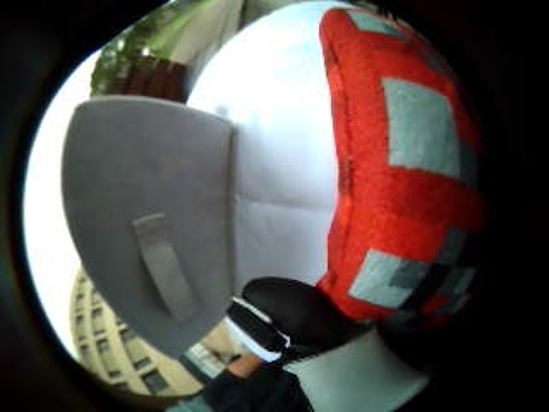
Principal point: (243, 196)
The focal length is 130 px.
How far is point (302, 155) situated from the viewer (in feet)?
0.43

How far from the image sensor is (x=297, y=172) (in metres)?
0.14
